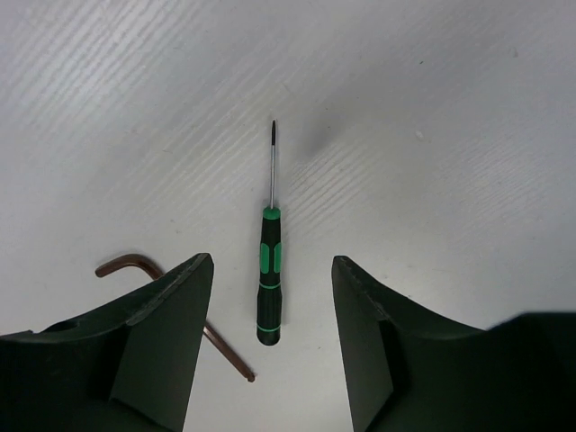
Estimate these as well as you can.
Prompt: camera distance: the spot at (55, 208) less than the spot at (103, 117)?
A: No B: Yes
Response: A

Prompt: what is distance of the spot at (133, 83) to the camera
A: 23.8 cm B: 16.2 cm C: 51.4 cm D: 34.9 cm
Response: B

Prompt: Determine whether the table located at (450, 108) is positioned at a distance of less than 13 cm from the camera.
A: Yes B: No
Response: B

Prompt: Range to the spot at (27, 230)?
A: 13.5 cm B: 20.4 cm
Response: B

